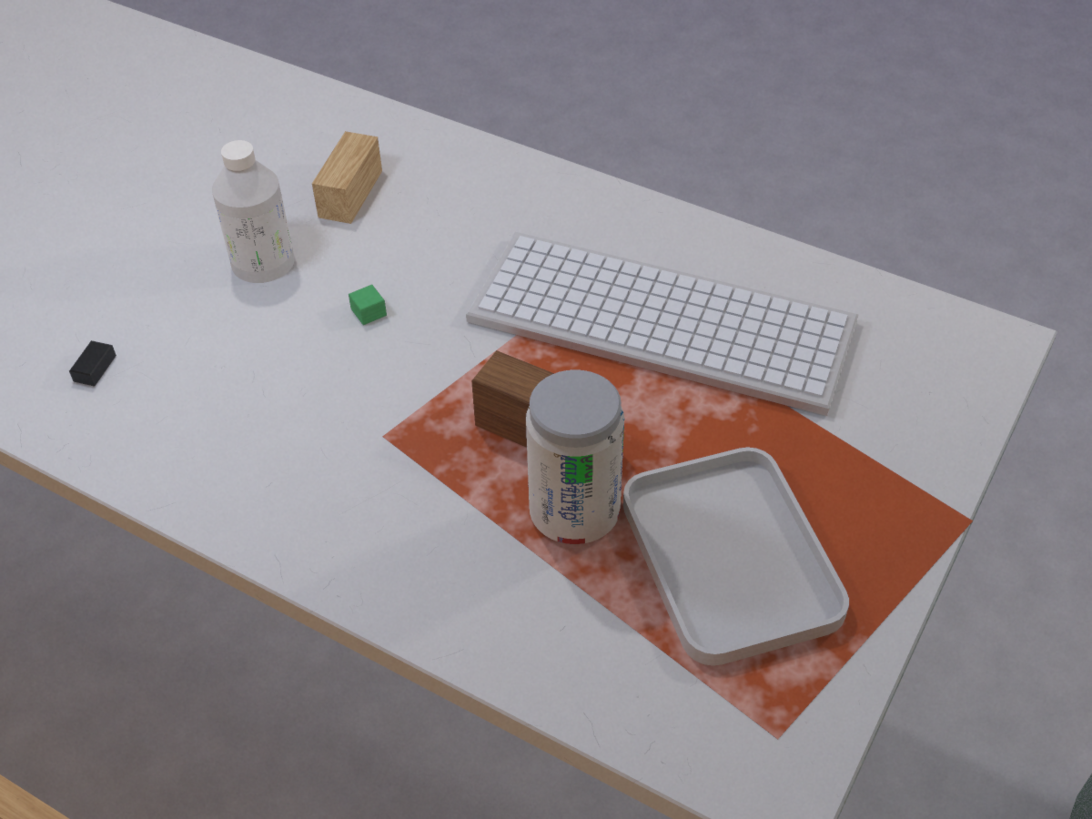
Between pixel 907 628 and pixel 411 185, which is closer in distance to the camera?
pixel 907 628

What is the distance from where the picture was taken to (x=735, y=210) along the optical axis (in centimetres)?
260.2

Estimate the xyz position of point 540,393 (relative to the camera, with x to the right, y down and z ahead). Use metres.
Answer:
(-0.005, -0.013, 1.036)

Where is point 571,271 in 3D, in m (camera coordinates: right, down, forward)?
(0.025, -0.138, 1.314)

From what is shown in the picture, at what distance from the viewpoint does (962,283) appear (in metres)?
2.46

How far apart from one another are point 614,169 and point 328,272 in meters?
1.44

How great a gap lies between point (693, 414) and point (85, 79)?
0.87 meters

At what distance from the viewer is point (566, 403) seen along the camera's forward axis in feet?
3.37

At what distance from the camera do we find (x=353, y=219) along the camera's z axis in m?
1.40

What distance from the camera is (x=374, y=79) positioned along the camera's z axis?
291.3 centimetres

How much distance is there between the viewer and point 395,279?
133.4 cm

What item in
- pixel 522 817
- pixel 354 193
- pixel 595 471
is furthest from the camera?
pixel 522 817

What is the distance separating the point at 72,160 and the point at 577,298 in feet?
2.01

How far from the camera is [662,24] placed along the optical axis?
9.991 feet

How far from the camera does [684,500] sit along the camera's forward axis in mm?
1138

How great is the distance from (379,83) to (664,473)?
6.491 ft

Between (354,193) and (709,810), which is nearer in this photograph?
(709,810)
